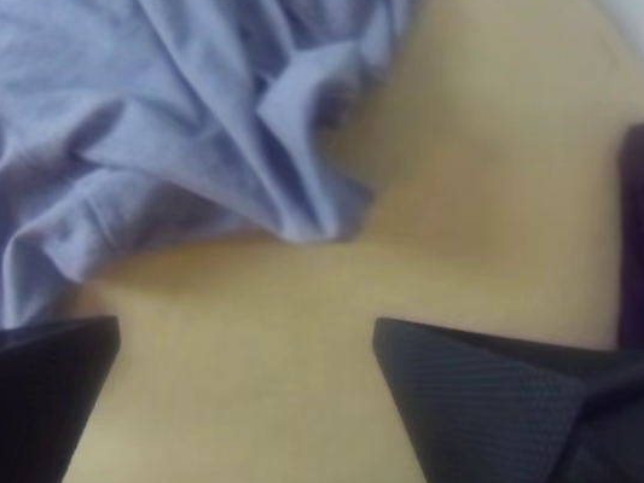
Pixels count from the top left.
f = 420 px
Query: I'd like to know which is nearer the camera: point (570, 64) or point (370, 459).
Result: Point (370, 459)
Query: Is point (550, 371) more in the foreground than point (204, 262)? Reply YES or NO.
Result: YES
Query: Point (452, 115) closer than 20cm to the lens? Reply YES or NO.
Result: NO
